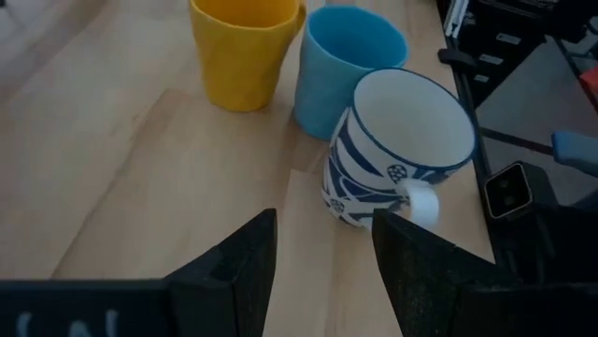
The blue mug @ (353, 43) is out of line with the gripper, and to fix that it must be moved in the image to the left.
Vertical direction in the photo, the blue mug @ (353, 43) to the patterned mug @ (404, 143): down.
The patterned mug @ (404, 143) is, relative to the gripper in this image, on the right.
